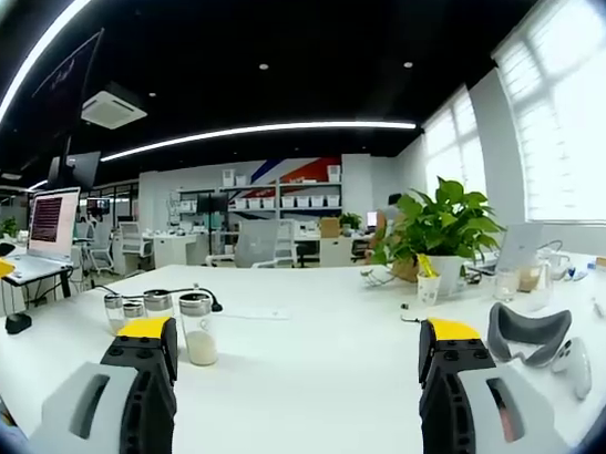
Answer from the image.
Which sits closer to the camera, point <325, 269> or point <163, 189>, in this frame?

Point <325, 269>.

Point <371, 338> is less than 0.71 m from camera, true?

Yes.

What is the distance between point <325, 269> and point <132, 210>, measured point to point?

5.563 m.

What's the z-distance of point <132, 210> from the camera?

4.646 m.

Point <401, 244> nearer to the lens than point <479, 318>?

No.

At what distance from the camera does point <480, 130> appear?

2.012 m.

